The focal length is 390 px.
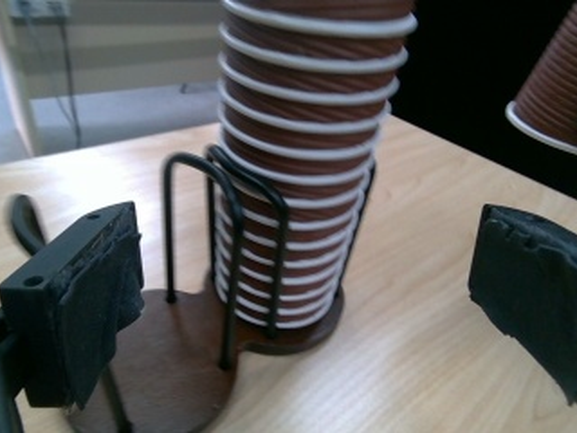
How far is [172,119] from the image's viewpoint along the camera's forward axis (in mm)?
2053

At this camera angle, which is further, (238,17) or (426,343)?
(426,343)

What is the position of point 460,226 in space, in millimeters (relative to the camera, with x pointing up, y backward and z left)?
(-10, -425, -182)

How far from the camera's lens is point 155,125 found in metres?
1.969

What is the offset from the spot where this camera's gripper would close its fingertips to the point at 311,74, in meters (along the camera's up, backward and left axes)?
(0.064, -0.048, -0.005)

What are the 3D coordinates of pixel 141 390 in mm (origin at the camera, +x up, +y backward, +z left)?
(-98, -214, 83)

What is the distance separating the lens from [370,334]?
0.287 meters

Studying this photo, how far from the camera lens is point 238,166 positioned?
0.195 metres

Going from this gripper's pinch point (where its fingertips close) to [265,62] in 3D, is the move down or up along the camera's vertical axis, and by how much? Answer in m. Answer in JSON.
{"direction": "up", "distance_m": 0.071}

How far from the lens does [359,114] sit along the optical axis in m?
0.177

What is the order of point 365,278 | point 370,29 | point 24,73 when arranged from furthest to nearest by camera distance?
1. point 24,73
2. point 365,278
3. point 370,29

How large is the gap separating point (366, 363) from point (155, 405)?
0.452 feet

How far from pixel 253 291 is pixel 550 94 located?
21.2 cm

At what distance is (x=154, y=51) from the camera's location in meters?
1.458

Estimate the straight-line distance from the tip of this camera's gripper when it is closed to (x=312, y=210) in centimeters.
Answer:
9.0

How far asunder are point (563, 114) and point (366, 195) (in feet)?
0.391

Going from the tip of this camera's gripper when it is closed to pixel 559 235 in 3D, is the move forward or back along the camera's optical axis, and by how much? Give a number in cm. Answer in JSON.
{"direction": "back", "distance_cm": 3.4}

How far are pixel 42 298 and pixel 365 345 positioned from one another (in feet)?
0.824

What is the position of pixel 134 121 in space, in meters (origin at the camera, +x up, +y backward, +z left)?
(0.491, -1.973, 0.799)

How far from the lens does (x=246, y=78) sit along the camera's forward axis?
0.170m

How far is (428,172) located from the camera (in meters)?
0.518

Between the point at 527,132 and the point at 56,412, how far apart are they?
322mm

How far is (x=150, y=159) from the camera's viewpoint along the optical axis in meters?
0.443

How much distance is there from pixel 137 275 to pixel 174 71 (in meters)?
1.633

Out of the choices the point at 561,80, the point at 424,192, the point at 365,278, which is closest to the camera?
the point at 561,80

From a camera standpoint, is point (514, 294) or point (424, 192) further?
point (424, 192)

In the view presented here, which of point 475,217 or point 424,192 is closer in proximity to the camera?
point 475,217
